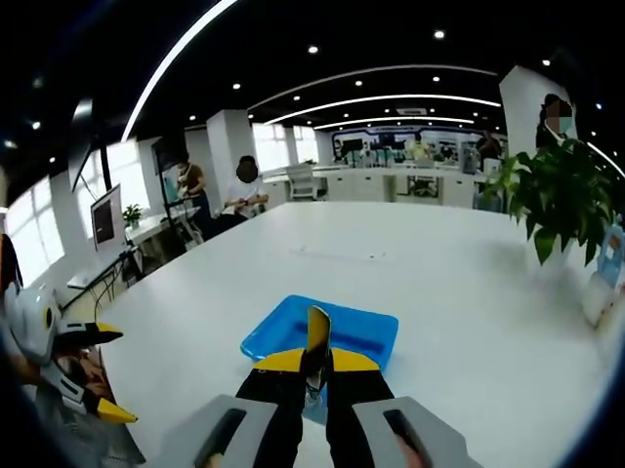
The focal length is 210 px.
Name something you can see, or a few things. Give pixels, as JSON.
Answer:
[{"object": "tweezers", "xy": [317, 339]}]

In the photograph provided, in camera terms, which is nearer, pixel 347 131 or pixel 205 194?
pixel 205 194

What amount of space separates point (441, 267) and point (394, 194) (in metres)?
2.835

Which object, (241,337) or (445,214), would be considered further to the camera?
(445,214)

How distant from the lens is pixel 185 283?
48.7 cm

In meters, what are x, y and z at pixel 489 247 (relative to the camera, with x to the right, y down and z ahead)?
(0.498, -0.003, 0.435)

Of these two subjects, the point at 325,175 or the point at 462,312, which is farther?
the point at 325,175

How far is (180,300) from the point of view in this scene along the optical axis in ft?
1.354

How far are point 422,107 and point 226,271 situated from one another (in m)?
5.270

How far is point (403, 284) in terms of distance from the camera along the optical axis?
0.377 meters

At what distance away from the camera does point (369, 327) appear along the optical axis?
0.255 meters

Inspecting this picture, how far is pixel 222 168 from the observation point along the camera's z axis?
3.504m

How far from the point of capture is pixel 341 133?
5346mm

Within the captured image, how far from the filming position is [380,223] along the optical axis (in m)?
0.692

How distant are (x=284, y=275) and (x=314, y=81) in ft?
12.210

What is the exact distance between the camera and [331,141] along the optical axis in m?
5.524

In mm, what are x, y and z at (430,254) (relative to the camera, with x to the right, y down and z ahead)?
(286, 17, 459)

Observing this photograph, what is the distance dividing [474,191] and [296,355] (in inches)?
100.16
